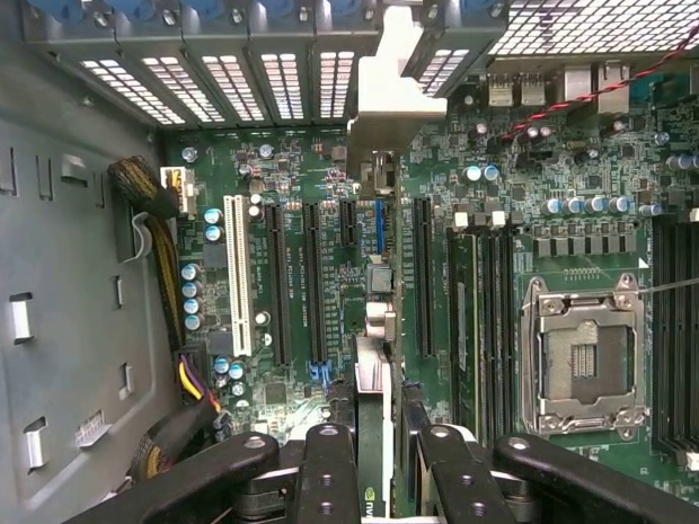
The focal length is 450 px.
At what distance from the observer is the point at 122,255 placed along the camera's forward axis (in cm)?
19.5

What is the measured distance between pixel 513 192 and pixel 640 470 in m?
0.189

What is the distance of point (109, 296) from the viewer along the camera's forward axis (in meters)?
0.181

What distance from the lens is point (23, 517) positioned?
0.122 metres

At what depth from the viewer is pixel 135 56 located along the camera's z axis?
146 millimetres

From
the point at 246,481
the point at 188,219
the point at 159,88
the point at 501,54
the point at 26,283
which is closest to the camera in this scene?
the point at 246,481

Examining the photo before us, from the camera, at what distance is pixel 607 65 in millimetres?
224

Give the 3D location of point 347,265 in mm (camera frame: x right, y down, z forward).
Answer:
(-1, 2, 249)

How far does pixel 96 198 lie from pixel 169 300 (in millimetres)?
75

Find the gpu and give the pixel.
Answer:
(373, 382)

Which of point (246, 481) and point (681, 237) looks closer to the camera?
point (246, 481)

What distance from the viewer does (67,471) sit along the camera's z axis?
143 mm

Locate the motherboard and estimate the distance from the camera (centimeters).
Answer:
(554, 162), 25.4 centimeters

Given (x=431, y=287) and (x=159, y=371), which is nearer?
(x=159, y=371)

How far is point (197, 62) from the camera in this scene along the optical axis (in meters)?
0.154

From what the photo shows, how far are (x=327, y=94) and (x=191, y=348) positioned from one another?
5.77 inches

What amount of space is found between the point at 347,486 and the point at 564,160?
0.760 ft

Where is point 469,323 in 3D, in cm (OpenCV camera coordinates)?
(6.9, 3.6, 25.3)

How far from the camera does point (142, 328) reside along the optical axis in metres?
0.210
